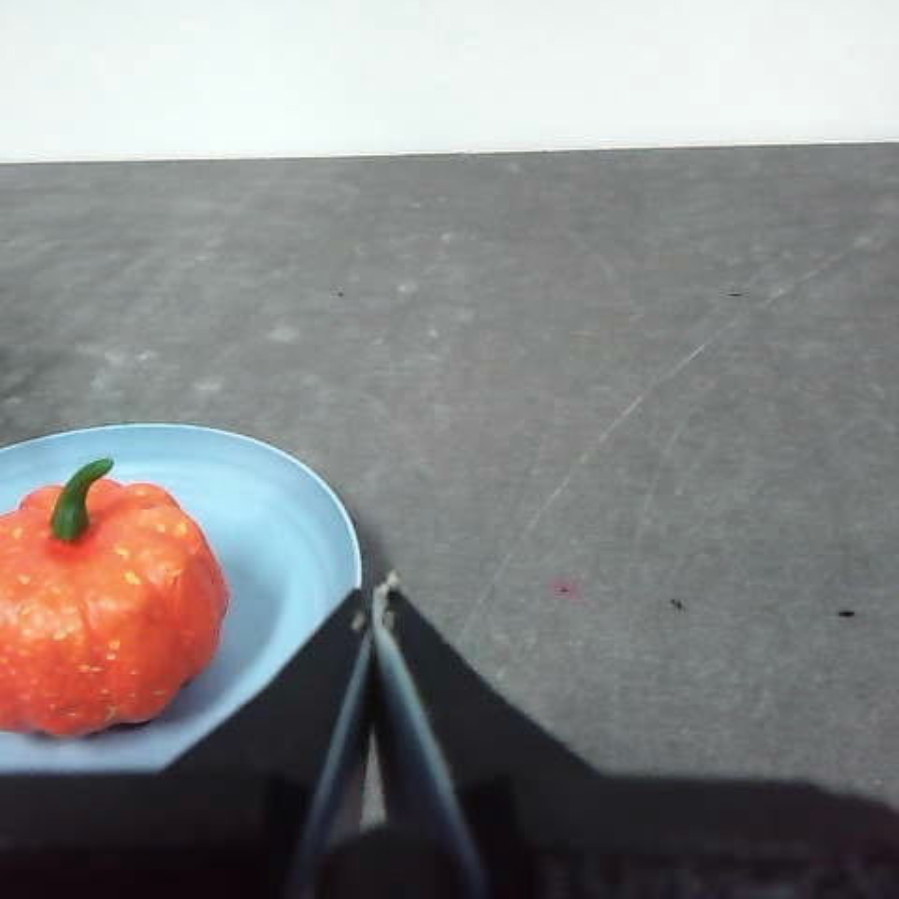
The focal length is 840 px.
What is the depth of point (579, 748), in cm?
24.4
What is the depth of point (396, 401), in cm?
40.0
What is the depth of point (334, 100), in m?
0.716
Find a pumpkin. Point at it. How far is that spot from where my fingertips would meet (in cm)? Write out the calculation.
Where the fingertips would meet: at (373, 609), depth ≈ 13.4 cm
Pumpkin: at (85, 609), depth ≈ 22.7 cm
Ahead = object depth − fingertip depth = 22.7 − 13.4 = 9.3 cm
Right of the fingertips ≈ -7.7 cm
Down from the fingertips ≈ 1.8 cm
Total distance = √(ahead² + right² + down²) = √(9.3² + (-7.7)² + 1.8²) = 12.2 cm
